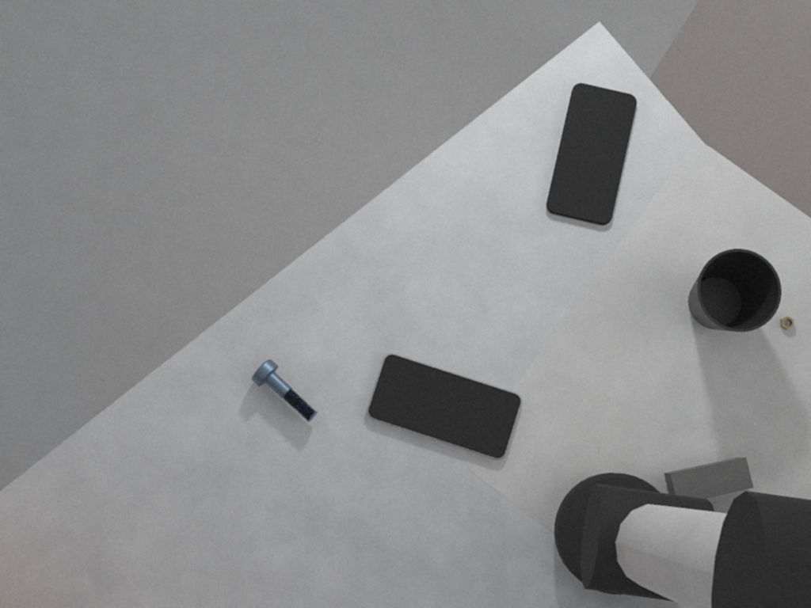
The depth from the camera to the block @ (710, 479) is 1.2 m.
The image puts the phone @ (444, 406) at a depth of 1.3 m.
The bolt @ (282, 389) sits 1.2 m from the camera.
